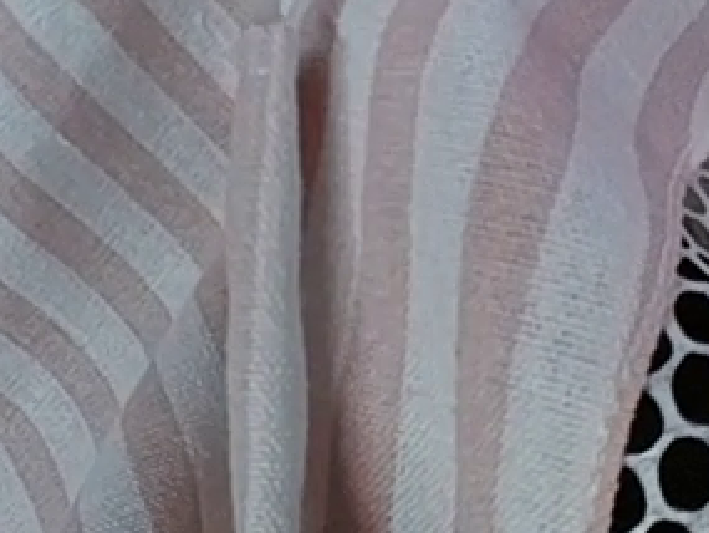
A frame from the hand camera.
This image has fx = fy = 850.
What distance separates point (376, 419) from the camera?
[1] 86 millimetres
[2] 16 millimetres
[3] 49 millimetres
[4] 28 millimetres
1
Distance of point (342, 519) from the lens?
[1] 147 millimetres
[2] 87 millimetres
2
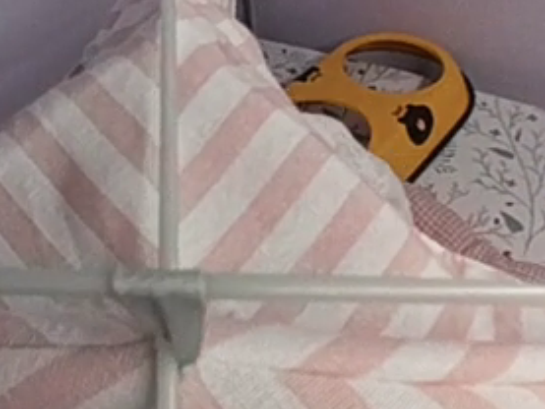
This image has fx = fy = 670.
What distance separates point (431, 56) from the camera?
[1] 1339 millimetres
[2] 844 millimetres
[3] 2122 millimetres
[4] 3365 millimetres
2
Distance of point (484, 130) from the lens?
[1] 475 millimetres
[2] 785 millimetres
2
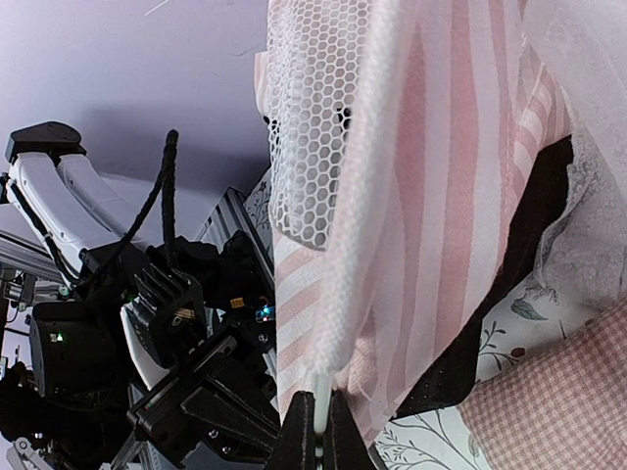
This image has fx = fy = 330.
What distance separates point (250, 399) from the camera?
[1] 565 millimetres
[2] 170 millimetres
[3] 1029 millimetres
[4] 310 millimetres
2
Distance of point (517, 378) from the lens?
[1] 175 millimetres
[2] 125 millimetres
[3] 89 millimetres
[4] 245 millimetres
1
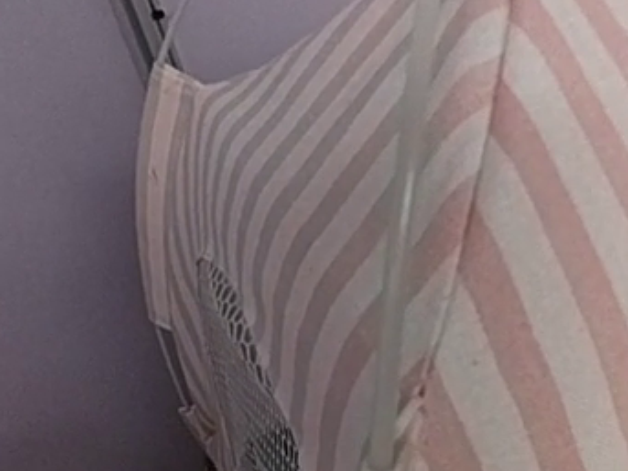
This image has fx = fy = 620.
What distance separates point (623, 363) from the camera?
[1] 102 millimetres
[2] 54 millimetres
1
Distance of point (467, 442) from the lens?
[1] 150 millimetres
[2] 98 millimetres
2
